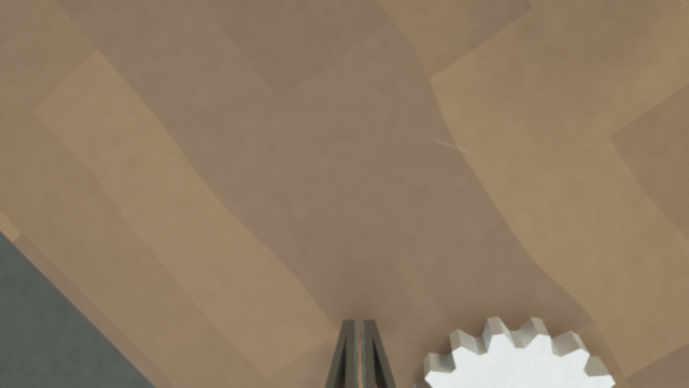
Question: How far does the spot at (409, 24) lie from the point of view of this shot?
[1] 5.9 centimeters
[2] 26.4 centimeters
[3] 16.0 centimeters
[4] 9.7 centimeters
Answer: [4] 9.7 centimeters

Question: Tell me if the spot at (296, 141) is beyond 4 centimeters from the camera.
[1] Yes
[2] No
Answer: [1] Yes

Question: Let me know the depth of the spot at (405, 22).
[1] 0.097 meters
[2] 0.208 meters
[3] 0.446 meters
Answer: [1] 0.097 meters

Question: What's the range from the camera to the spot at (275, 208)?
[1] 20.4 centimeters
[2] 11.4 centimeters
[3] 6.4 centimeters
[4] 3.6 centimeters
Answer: [2] 11.4 centimeters

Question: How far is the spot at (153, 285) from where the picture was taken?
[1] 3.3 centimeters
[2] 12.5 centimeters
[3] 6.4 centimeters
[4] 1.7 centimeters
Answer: [2] 12.5 centimeters

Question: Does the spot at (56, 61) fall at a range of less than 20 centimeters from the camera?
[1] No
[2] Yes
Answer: [2] Yes

